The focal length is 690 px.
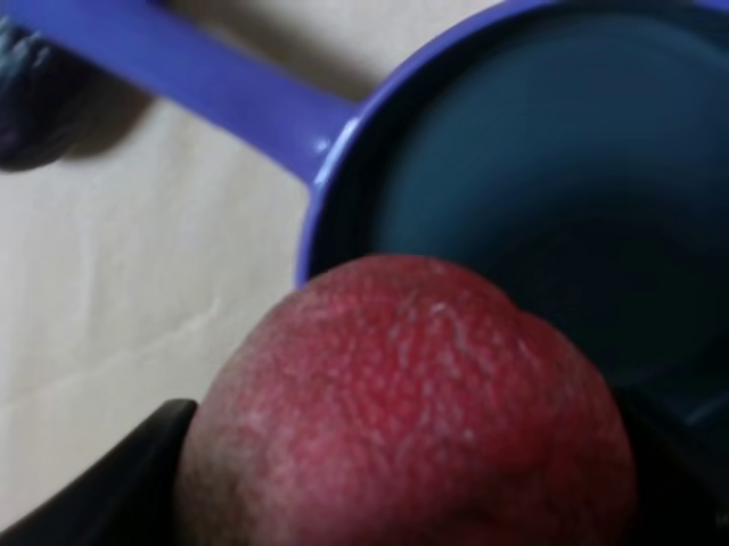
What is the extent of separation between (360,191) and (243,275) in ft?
0.17

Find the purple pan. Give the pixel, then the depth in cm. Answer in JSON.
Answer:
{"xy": [342, 148], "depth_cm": 16.6}

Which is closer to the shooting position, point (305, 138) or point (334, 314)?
point (334, 314)

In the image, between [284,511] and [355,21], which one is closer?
[284,511]

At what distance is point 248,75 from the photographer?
16.6 centimetres

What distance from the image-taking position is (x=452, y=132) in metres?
0.20

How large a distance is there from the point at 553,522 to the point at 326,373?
3.1 centimetres

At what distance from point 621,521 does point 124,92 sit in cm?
17.9

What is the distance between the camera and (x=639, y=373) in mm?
213

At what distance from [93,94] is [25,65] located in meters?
0.02

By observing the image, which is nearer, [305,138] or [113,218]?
[305,138]

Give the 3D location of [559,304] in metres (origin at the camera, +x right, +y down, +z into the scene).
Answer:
(0.060, 0.010, 0.211)

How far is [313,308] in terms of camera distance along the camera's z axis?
0.09 meters

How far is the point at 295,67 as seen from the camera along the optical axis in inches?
8.03

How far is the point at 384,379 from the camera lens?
82 millimetres

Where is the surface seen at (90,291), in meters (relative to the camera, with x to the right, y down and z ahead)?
(-0.091, 0.007, 0.233)

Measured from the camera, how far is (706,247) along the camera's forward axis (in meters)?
0.20

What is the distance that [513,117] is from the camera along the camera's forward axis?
0.648 ft
